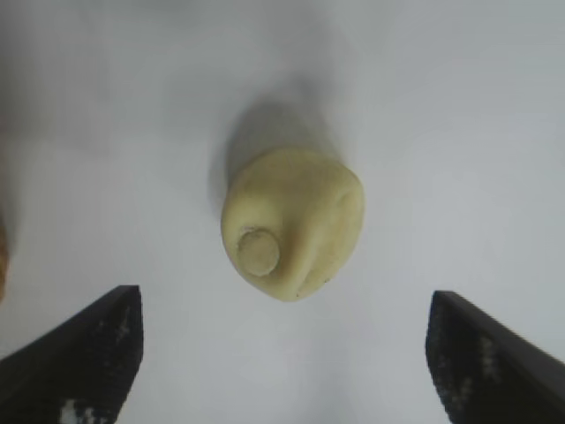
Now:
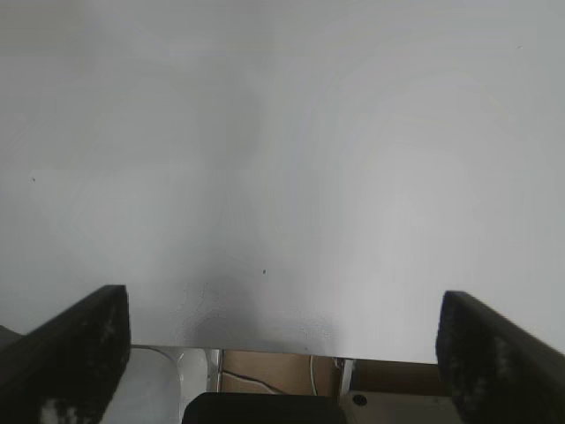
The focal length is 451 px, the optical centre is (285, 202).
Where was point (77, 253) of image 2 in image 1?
out of view
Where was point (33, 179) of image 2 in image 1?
out of view
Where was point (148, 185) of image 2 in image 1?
out of view
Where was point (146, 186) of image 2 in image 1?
out of view
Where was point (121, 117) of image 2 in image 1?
out of view
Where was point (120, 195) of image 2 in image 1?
out of view
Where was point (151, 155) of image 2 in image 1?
out of view
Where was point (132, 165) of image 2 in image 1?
out of view
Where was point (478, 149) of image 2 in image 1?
out of view
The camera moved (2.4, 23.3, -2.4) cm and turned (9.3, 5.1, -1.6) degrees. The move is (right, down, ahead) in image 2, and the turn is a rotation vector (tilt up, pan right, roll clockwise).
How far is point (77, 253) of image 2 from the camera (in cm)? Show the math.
Same point in image 1: out of view, so can't triangulate
Estimated depth ≈ 26.9 cm
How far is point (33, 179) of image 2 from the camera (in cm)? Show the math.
Same point in image 1: out of view, so can't triangulate
Estimated depth ≈ 26.1 cm
